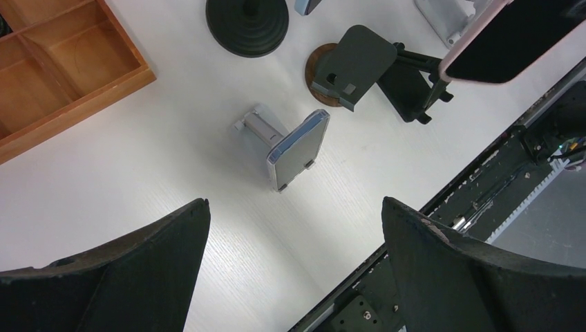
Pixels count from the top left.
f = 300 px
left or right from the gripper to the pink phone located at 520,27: right
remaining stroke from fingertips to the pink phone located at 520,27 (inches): 5.9
